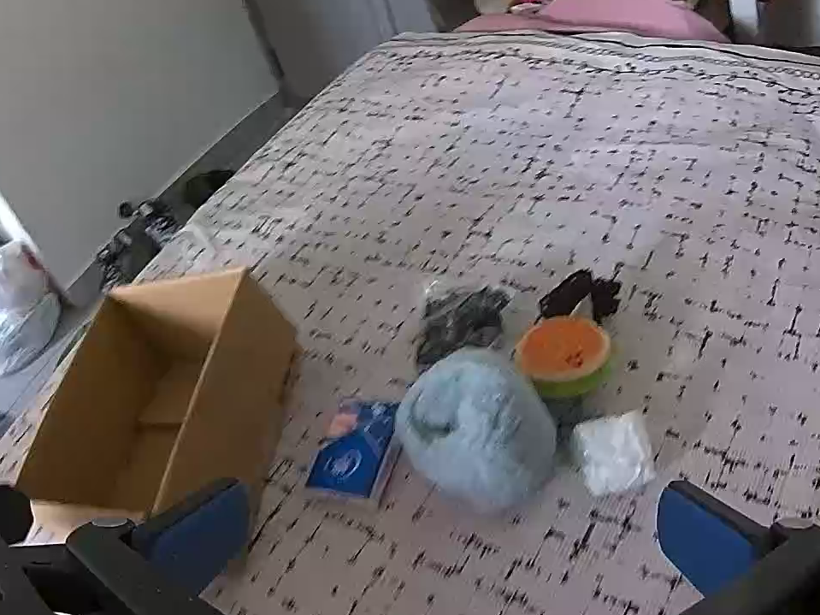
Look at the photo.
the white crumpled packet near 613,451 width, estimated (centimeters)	4.6
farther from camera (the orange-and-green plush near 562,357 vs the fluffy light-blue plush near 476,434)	orange-and-green plush
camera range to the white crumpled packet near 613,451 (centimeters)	34.6
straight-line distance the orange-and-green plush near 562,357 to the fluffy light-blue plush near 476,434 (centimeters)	8.3
